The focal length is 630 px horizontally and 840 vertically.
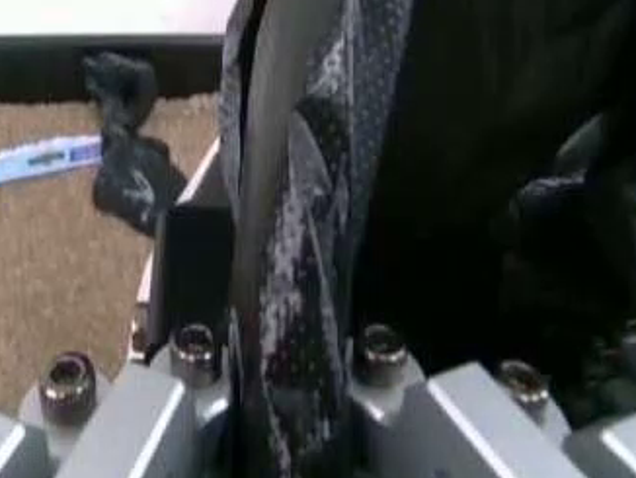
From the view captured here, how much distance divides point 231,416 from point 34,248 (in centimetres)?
41.1

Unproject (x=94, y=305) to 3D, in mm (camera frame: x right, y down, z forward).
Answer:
(-165, 38, 454)

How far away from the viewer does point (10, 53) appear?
0.480m

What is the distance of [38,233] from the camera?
0.463 meters

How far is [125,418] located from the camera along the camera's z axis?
7.8cm

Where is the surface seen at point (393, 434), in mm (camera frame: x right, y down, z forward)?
(10, 20, 91)

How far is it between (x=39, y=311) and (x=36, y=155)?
0.112 metres

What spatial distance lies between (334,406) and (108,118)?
1.586ft

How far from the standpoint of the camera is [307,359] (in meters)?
0.087

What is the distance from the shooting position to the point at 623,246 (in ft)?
0.662

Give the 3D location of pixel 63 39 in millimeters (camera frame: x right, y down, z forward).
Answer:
(-211, -125, 496)

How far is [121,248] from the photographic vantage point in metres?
0.484

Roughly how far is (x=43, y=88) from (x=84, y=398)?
0.482 m

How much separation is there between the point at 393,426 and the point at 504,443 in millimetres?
18

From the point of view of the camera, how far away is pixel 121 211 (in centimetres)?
49.8

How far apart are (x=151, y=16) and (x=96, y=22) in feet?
0.154

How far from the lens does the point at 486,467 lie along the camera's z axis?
7.6cm

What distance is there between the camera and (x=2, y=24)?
0.467 m
